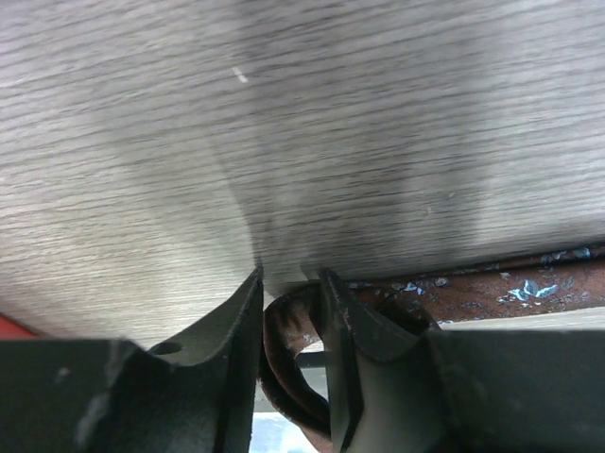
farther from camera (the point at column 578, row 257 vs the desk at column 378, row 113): point at column 578, row 257
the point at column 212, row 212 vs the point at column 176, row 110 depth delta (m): 0.031
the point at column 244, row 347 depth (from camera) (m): 0.088
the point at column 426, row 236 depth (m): 0.128
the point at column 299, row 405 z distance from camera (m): 0.148
